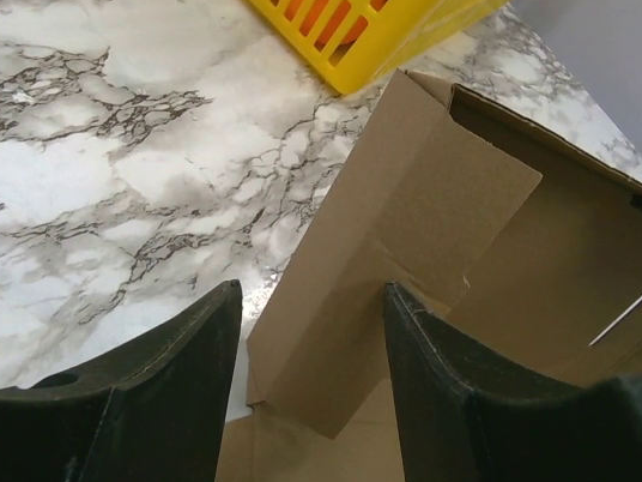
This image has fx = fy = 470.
The estimated depth of the spot at column 389, row 112 from the camera is 13.1 cm.
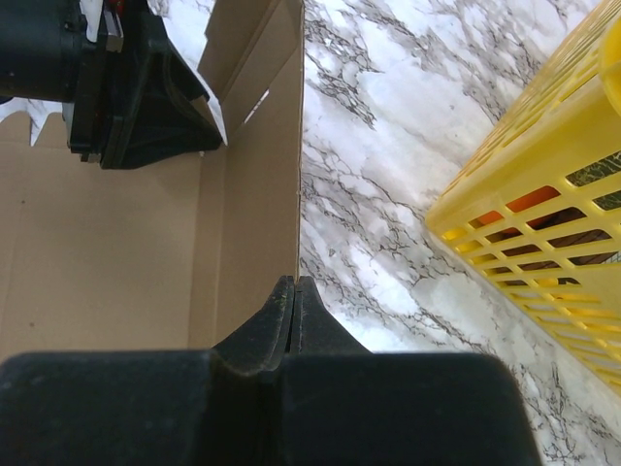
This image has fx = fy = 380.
The estimated depth of the spot at column 118, row 321 from the camera is 27.4 cm.
